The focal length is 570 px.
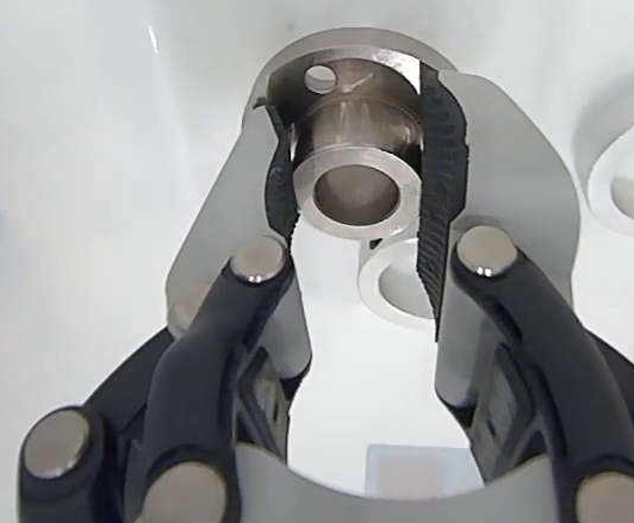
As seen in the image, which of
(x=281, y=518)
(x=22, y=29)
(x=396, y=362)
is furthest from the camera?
(x=396, y=362)

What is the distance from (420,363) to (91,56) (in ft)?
0.579

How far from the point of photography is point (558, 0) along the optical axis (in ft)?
0.396

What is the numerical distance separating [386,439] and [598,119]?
220 millimetres

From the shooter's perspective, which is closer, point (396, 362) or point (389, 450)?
point (389, 450)

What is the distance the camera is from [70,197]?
0.200 metres

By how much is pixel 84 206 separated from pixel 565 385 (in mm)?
173

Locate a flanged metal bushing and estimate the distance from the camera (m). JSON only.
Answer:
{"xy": [355, 180], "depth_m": 0.139}

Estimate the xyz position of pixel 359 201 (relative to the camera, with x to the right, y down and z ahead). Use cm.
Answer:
(0.9, -1.4, 14.2)

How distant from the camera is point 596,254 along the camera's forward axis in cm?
19.1

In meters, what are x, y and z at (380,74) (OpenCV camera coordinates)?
(0.013, -0.042, 0.127)

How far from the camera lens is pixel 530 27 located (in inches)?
5.02

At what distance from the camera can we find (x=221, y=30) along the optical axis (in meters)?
0.141

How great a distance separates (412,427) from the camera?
0.306 metres

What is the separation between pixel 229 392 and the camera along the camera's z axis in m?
0.079

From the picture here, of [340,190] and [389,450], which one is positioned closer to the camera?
[340,190]

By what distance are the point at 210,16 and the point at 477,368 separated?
0.342 feet

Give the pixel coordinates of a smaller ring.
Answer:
[389,286]

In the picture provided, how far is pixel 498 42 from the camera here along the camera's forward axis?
13.2 cm
